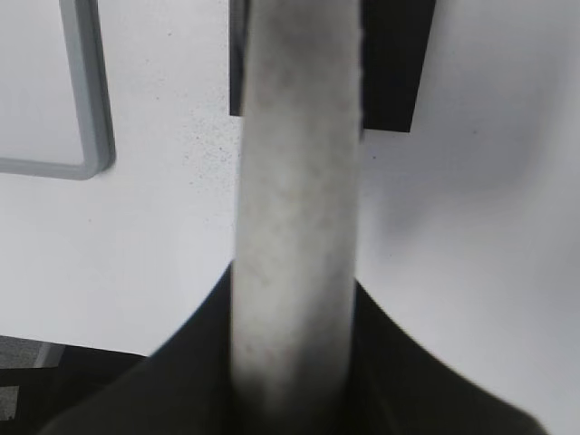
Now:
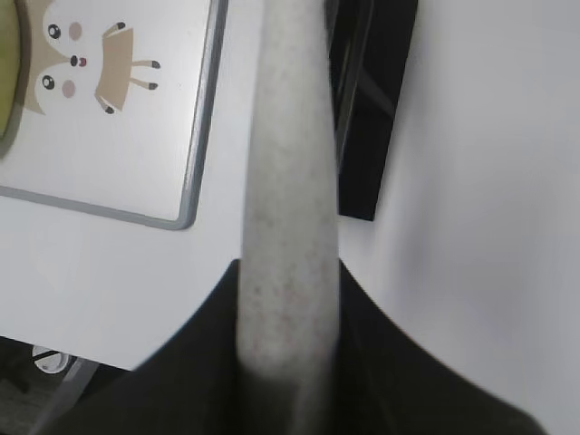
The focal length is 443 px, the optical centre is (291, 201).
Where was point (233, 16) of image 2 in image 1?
out of view
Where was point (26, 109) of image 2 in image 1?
out of view
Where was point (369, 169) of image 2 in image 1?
[404, 38]
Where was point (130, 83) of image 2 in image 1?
out of view
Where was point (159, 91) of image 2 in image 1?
out of view
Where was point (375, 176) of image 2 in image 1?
[416, 49]
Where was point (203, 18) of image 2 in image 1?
out of view
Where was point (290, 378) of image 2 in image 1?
moved
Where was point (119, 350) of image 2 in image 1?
[67, 328]
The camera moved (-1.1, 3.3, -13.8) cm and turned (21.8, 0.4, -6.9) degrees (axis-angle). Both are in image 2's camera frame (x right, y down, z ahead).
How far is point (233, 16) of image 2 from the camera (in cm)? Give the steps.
In image 1: out of view, so can't triangulate
Estimated depth ≈ 32.2 cm
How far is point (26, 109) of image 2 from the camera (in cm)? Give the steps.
In image 1: out of view, so can't triangulate
Estimated depth ≈ 34.4 cm
